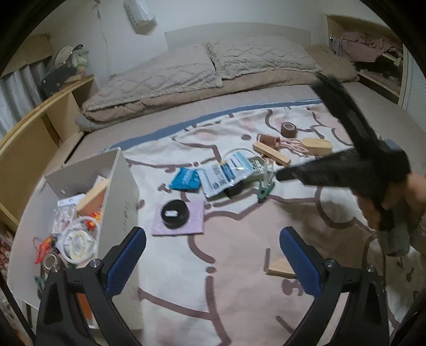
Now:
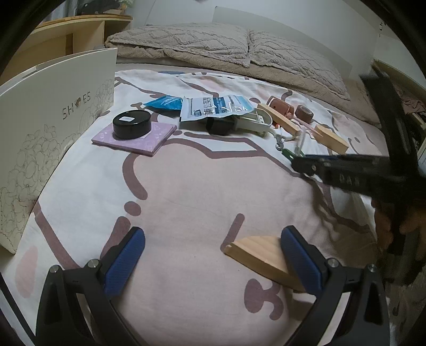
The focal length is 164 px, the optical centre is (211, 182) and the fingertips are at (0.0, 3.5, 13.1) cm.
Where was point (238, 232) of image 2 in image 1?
[270, 259]
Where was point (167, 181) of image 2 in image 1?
[222, 247]
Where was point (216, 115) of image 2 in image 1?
[229, 184]
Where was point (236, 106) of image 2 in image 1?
[240, 167]
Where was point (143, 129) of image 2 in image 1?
[185, 215]
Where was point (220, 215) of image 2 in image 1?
[258, 254]
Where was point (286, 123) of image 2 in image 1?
[277, 158]
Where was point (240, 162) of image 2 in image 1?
[257, 213]
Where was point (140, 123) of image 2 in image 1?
[182, 213]
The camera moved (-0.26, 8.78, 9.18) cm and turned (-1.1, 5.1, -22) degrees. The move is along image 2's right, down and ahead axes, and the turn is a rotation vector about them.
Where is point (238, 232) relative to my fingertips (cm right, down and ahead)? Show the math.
Match in image 1: (270, 259)
Lens distortion: too large to triangulate
Depth ≈ 11.5 cm
Right of the camera ≈ 2.0 cm
Down from the camera ≈ 3.7 cm
From the fingertips = (right, down, depth) − fingertips = (2.0, 3.7, 11.5) − (0.0, 3.5, 13.1) = (2.0, 0.2, -1.6) cm
If I closed now, would that point be between the fingertips? maybe
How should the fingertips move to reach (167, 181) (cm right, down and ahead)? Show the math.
Match in image 1: (222, 247)
Lens distortion: too large to triangulate
Depth ≈ 13.8 cm
Right of the camera = (x − centre x) × depth ÷ focal length = (167 − 211) × 13.8 ÷ 164 = -3.7 cm
Down from the camera = (y − centre y) × depth ÷ focal length = (181 − 182) × 13.8 ÷ 164 = -0.1 cm
From the fingertips = (right, down, depth) − fingertips = (-3.7, -0.1, 13.8) − (0.0, 3.5, 13.1) = (-3.7, -3.6, 0.7) cm
If I closed now, would that point be between the fingertips? no
